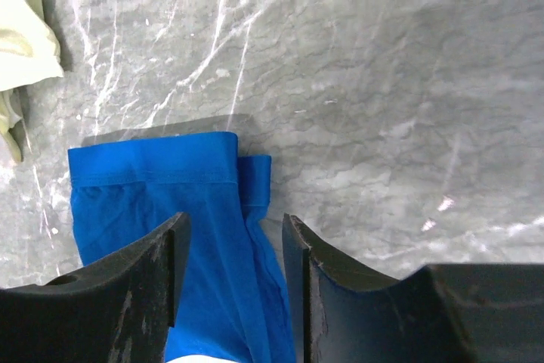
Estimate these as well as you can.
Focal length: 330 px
how far ahead along the gripper direction is the underwear located at (142,179)
6.3 centimetres
Tell me whether the underwear located at (142,179) sits left of the fingers.
yes
